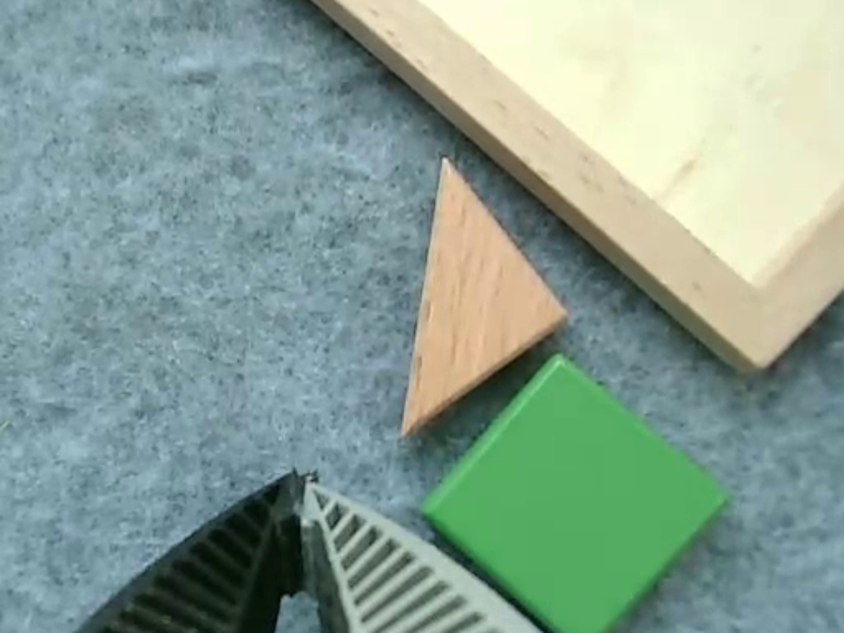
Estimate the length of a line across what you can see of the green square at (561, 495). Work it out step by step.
Physical span ≈ 3.4 cm
Edge pixels: (485, 429), (658, 579)
Span in pixels = sqrt((658 - 485)^2 + (579 - 429)^2) = 229 px
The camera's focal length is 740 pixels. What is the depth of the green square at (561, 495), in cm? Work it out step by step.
Depth = focal length * physical span / span in pixels = 740 * 3.4 / 229 = 11.0 cm
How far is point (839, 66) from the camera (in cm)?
12.2
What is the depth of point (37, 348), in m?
0.139
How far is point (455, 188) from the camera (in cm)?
12.2
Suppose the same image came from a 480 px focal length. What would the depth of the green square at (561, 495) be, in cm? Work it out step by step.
Depth = focal length * physical span / span in pixels = 480 * 3.4 / 229 = 7.1 cm
